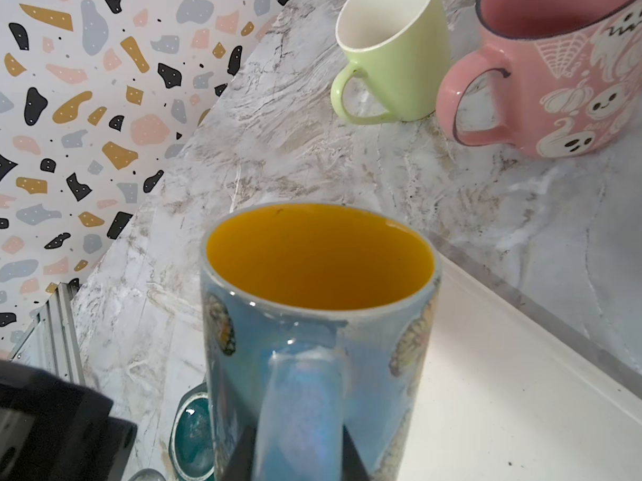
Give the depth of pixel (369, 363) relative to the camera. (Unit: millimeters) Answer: 97 millimeters
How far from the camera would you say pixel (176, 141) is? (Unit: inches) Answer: 24.6 inches
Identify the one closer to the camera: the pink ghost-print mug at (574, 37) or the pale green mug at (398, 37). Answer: the pink ghost-print mug
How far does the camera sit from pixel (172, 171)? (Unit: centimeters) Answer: 55.7 centimeters
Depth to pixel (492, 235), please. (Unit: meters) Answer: 0.287 meters
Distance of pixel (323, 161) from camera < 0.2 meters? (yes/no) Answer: no
